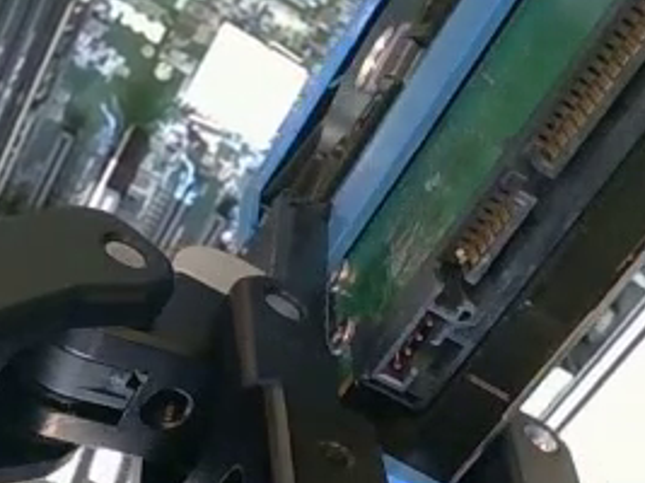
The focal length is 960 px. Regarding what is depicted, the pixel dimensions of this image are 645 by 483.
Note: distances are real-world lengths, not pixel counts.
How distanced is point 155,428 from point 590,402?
0.28m

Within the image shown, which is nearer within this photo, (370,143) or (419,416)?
(419,416)

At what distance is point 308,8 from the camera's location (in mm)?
442

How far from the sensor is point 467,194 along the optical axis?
119 mm

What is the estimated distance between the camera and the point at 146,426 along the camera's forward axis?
10.8 cm

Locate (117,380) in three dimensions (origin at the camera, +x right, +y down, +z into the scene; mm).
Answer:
(-23, 16, 107)

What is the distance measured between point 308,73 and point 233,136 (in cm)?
4.8

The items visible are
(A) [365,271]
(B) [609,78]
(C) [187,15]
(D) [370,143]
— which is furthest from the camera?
(C) [187,15]

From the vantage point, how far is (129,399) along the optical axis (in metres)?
0.11

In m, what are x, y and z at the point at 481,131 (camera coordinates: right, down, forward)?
(0.020, -0.014, 0.124)

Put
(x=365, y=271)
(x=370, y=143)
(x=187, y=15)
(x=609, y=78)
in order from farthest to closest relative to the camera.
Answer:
(x=187, y=15) > (x=370, y=143) > (x=365, y=271) > (x=609, y=78)

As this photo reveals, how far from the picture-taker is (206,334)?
114 mm

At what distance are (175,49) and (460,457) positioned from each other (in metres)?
0.36

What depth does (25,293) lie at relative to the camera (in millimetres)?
94

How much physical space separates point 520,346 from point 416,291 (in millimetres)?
15

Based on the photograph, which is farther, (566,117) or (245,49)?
(245,49)

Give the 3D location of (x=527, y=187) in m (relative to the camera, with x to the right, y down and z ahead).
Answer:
(0.024, -0.006, 0.114)

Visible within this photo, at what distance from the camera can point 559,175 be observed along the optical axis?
0.11 meters

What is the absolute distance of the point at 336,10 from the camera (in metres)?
0.44

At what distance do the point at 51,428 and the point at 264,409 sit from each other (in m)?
0.03

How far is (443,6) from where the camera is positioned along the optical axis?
6.44 inches

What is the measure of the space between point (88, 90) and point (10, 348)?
38.0 cm
